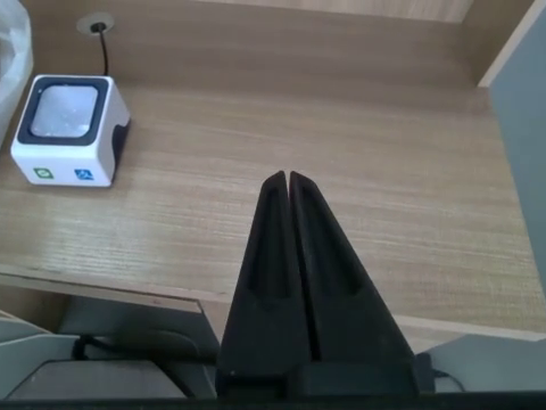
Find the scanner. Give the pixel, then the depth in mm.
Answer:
(71, 113), 396 mm

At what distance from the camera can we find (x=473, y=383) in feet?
3.34

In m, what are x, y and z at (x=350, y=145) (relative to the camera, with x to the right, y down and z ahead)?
(0.099, -0.077, 0.479)

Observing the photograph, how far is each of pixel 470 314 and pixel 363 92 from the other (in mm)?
315

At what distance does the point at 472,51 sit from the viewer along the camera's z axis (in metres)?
0.56

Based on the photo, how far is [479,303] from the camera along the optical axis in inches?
15.34

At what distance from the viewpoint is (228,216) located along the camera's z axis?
411 millimetres

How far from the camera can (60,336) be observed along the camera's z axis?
981mm

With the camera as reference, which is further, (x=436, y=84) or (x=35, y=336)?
(x=35, y=336)

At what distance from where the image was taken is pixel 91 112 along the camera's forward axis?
40.0cm

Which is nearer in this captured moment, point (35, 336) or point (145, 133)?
point (145, 133)

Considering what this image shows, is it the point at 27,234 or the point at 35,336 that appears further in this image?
the point at 35,336

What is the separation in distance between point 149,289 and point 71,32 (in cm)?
43.6

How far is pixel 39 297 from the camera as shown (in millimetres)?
962

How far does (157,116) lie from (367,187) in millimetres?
283

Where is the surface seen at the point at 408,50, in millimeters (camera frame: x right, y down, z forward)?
(210, -240, 579)

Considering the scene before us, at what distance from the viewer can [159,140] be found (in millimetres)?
457

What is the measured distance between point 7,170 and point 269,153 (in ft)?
1.02
